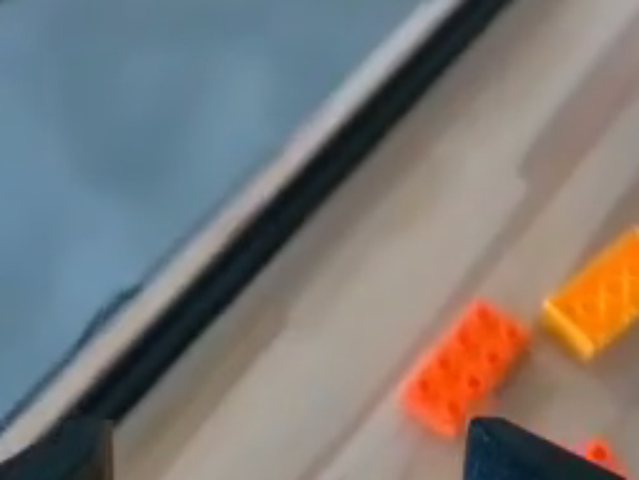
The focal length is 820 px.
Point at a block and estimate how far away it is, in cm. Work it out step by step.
Pixel: (630, 280)
Endpoints: (589, 266), (637, 321)
Span in pixels = √((637 − 589)² + (321 − 266)²) = 73 px
True span ≈ 3.4 cm
Distance = focal length × true span ÷ span in pixels = 820 × 3.4 ÷ 73 = 38.2 cm
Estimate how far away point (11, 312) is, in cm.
145.4
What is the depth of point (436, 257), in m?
0.437
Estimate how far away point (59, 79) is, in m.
1.679
